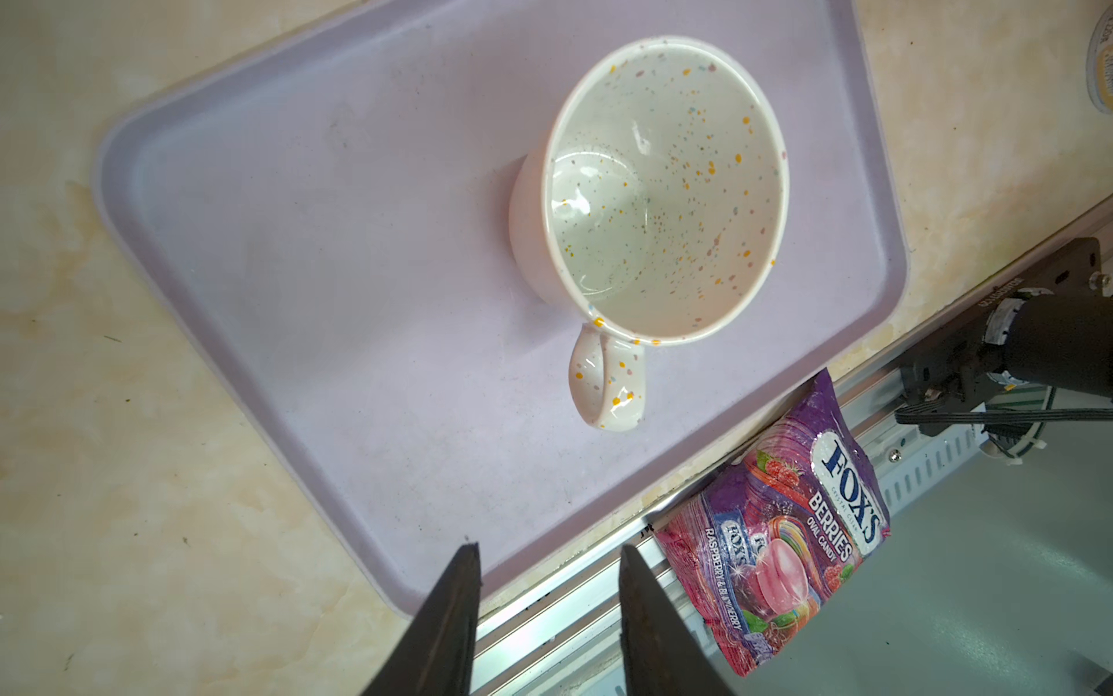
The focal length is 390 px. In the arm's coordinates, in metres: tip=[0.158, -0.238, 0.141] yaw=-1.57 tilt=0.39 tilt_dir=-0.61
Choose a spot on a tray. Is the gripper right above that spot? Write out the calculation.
Tray: pixel (303, 189)
Going straight down, the gripper lands at: (490, 401)
Offset right in the image ≈ -0.084 m
Offset up in the image ≈ 0.101 m
Image right, in the arm's axes = (cos(yaw), sin(yaw)) = (cos(-1.57), sin(-1.57)) = (0.001, -1.000)
Image up, in the arm's axes = (-sin(yaw), cos(yaw)) = (1.000, 0.001)
Move = offset right * image right + offset up * image up = -0.084 * (0.001, -1.000) + 0.101 * (1.000, 0.001) = (0.101, 0.084) m
Target = tip + move = (0.158, -0.238) + (0.101, 0.084) = (0.259, -0.154) m
Distance to move = sqrt(0.101^2 + 0.084^2) = 0.131 m
Lined up (within 0.02 m)? 0.131 >= 0.02, so no
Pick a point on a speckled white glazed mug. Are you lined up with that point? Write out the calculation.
Speckled white glazed mug: pixel (651, 196)
Going straight down, the gripper lands at: (490, 401)
Offset right in the image ≈ 0.090 m
Offset up in the image ≈ 0.106 m
Image right, in the arm's axes = (cos(yaw), sin(yaw)) = (cos(-1.57), sin(-1.57)) = (0.001, -1.000)
Image up, in the arm's axes = (-sin(yaw), cos(yaw)) = (1.000, 0.001)
Move = offset right * image right + offset up * image up = 0.090 * (0.001, -1.000) + 0.106 * (1.000, 0.001) = (0.106, -0.090) m
Target = tip + move = (0.158, -0.238) + (0.106, -0.090) = (0.264, -0.328) m
Distance to move = sqrt(0.106^2 + (-0.090)^2) = 0.139 m
Lined up (within 0.02 m)? 0.139 >= 0.02, so no
